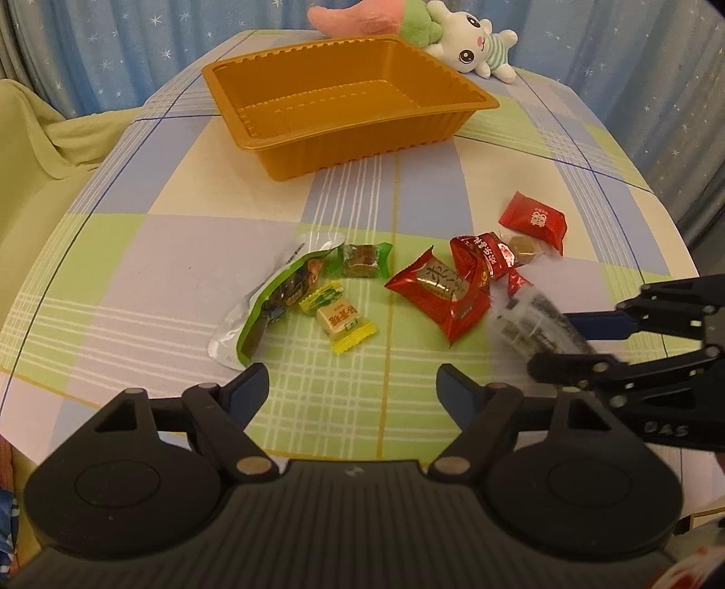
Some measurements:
distance camera pixel x=153, y=76
In cm, please. Answer in JSON.
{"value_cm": 71.4}
Distance from camera: which is greater, pixel x=346, y=285 or pixel x=221, y=414? Answer in JSON.
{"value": "pixel x=346, y=285"}
Which is farther away in this picture, pixel x=142, y=229 or pixel x=258, y=422? Answer in JSON.
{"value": "pixel x=142, y=229"}
Let me know the depth of pixel x=138, y=159. In cm, please. Answer in JSON.
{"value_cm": 30.9}
